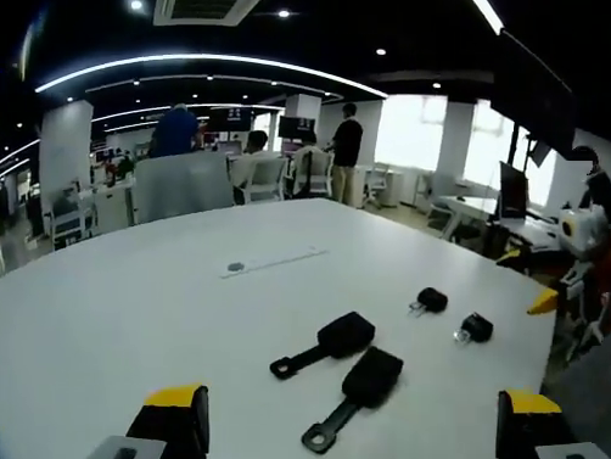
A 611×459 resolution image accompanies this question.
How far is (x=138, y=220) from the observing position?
95.3 centimetres

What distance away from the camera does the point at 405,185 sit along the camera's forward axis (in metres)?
4.274

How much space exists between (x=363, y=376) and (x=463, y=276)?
0.369 meters

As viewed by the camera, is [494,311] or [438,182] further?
[438,182]

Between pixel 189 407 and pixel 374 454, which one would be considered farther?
pixel 374 454

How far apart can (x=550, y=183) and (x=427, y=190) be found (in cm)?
213.9

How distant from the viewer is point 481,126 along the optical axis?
320.0 cm

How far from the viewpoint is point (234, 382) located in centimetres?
26.2

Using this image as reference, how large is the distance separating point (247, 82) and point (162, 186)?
17.428ft

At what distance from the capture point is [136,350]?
0.990 feet

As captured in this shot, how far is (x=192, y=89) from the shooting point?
5067mm

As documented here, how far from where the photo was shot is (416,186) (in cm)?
410.3

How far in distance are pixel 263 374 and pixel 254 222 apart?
0.596 meters

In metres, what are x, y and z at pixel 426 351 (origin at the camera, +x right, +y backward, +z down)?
(0.162, -0.292, 0.164)

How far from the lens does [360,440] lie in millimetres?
185

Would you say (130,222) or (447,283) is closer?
(447,283)

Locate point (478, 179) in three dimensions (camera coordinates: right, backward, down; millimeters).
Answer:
(2695, -3382, -906)

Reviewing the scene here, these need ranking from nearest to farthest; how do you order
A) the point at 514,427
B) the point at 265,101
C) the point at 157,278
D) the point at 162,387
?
the point at 514,427
the point at 162,387
the point at 157,278
the point at 265,101

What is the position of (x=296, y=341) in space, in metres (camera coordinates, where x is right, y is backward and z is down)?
(-0.016, -0.330, 0.152)

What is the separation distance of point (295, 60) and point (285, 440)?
205.40 inches

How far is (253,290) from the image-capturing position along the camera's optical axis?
0.455 metres

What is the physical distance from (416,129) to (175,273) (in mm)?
4667

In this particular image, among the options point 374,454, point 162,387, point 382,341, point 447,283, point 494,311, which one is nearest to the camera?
point 374,454
